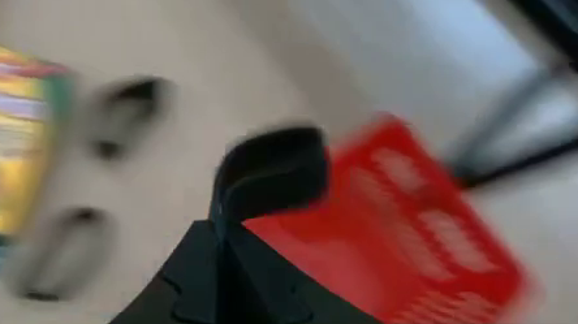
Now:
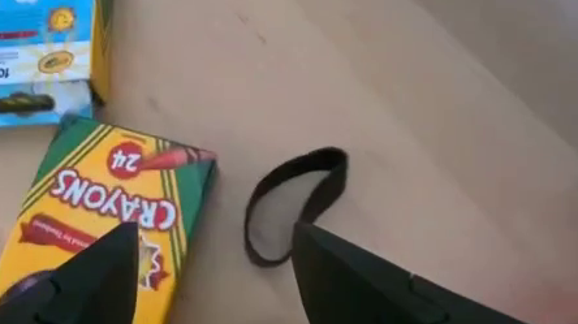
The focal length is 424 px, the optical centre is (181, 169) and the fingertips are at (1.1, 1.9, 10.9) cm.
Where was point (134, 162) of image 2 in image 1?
[10, 71]
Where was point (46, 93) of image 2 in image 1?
out of view
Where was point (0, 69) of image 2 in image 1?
out of view
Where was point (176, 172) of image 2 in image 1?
[48, 81]
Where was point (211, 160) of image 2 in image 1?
[75, 76]
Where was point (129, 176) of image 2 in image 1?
[6, 81]
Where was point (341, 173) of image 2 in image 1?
[158, 102]
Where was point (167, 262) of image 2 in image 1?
[40, 142]
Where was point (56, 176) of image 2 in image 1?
out of view
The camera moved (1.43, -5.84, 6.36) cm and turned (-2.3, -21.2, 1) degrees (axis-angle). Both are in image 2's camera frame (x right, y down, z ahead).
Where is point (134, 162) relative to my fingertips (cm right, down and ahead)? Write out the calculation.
Same point in image 1: (10, 71)
Lens distortion: small
With the camera's turn undone = (10, 71) rotated by (2.3, 21.2, -1) degrees = (173, 62)
Disparity in y = 62 − 162 = -100 px
Pixels from centre = 62 − 169 = -107 px
Depth = (focal length × move down − pixels from centre × move ahead) ÷ disparity = (424 × (-5.84) − (-107) × 6.36) ÷ (-100) = (-2476.16 − (-680.52)) ÷ (-100) = -1795.64 ÷ (-100) = 18.0 cm
Right of the camera = (x − centre x) × depth ÷ focal length = (134 − 181) × 18.0 ÷ 424 = -2.0 cm
Down from the camera = (y − centre y) × depth ÷ focal length = (162 − 169) × 18.0 ÷ 424 = -0.3 cm
From the fingertips = (right, down, depth) − fingertips = (-2.0, -0.3, 18.0) − (1.1, 1.9, 10.9) = (-3.1, -2.2, 7.1) cm
Between the fingers? no
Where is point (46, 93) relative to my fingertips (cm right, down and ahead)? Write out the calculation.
Same point in image 1: out of view, so can't triangulate
Depth ≈ 19.9 cm
Right of the camera = (x − centre x) × depth ÷ focal length = (46 − 181) × 19.9 ÷ 424 = -6.3 cm
Down from the camera = (y − centre y) × depth ÷ focal length = (93 − 169) × 19.9 ÷ 424 = -3.6 cm
From the fingertips = (right, down, depth) − fingertips = (-6.3, -3.6, 19.9) − (1.1, 1.9, 10.9) = (-7.4, -5.5, 9.0) cm
Between the fingers? no
